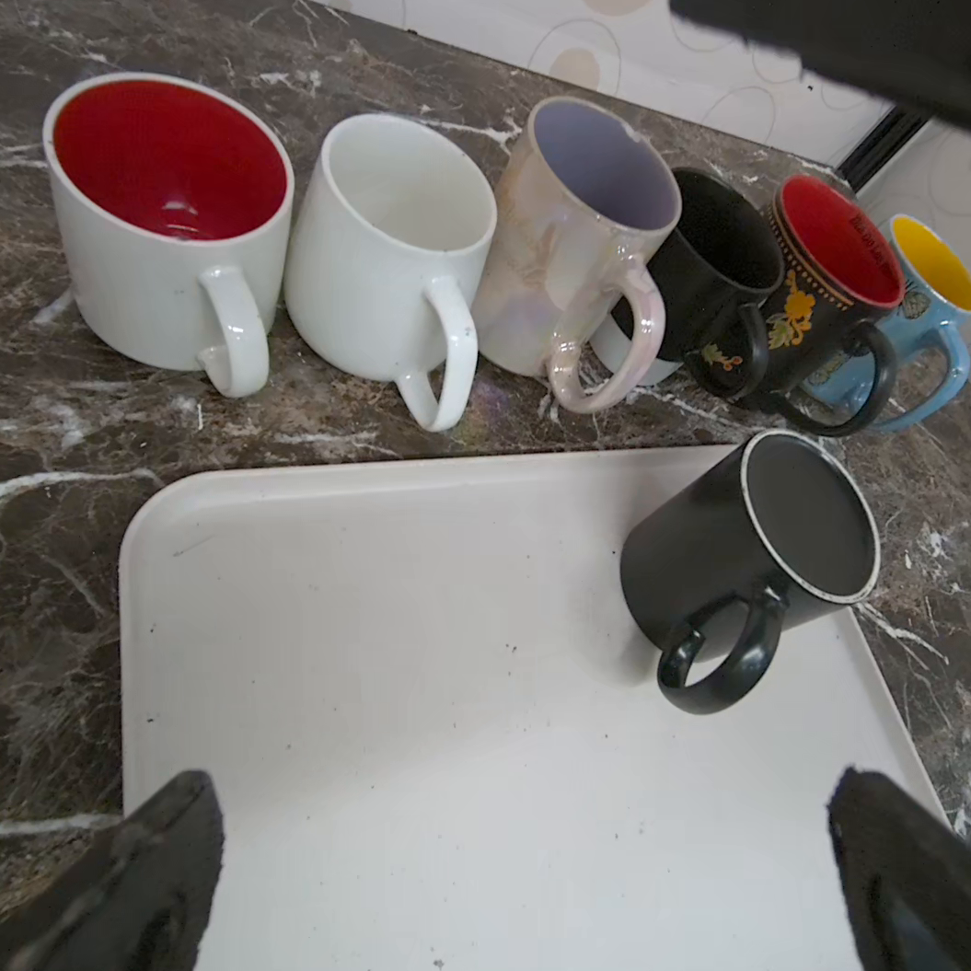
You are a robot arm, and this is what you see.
Q: Compared with the left side of the image, does the right side show less or more of the black mug located at (768, 537)?
A: more
Q: If a caption for this image read 'the white ceramic mug located at (547, 318) is on the right, the black mug located at (768, 537) is on the left', would the caption contain an error?
A: yes
Q: To push the blue mug located at (920, 327) away from the white ceramic mug located at (547, 318), should I put my hand on the right or left side of the blue mug located at (920, 327), as seen from the camera?
A: left
Q: If the items were listed from top to bottom as they appear in the image, would the black mug located at (768, 537) come after the white ceramic mug located at (547, 318)?
A: yes
Q: Does a band rising from the image's bottom edge touch the black mug located at (768, 537) before it touches the blue mug located at (920, 327)?
A: yes
